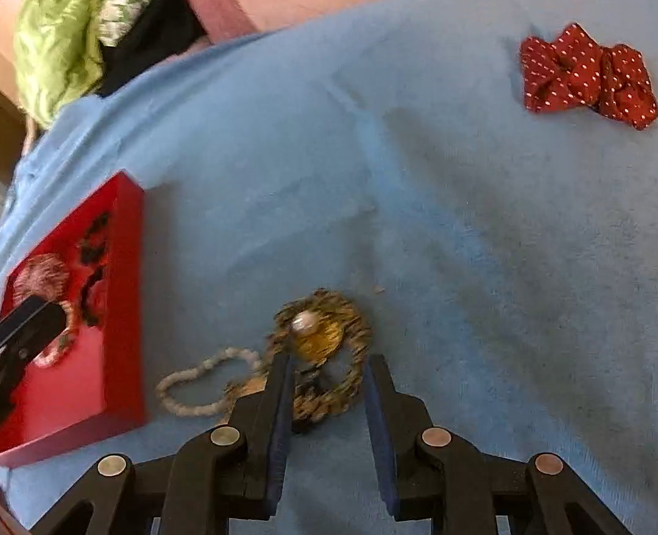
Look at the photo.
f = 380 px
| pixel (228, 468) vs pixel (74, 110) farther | pixel (74, 110) |
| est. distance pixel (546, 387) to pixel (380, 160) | 160 mm |
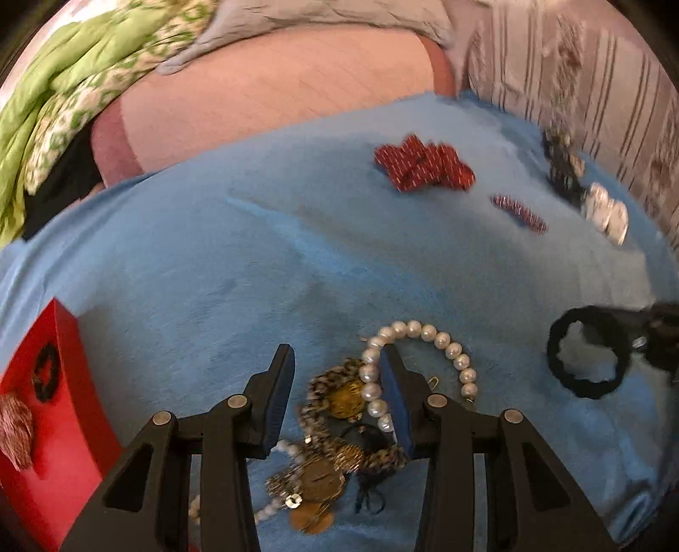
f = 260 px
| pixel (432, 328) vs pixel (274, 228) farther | pixel (274, 228) |
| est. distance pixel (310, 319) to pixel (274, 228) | 91 mm |
